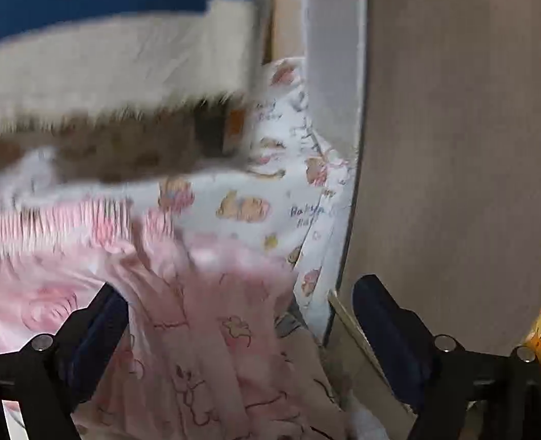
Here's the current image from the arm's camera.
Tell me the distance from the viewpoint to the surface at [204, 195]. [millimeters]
240 millimeters.
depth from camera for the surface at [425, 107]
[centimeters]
18.3 centimeters.
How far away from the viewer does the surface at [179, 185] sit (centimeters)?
23.4 centimeters.
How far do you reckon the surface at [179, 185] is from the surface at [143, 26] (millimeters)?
131 millimeters.
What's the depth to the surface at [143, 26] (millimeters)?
122 millimeters.
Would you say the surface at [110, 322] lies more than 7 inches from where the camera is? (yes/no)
No.
